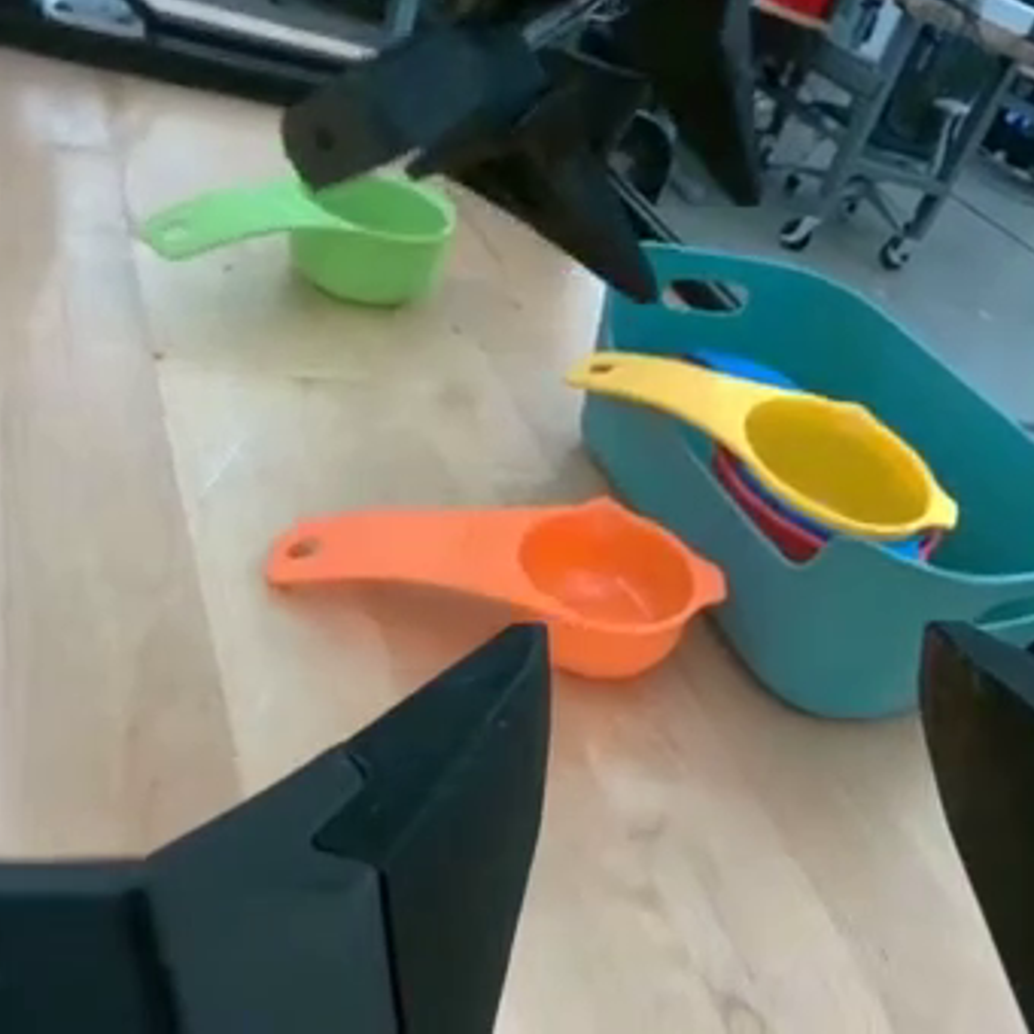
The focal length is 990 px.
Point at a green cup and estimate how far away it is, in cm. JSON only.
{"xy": [372, 229], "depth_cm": 41.4}
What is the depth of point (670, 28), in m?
0.309
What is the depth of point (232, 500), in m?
0.311
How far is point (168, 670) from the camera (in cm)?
25.1
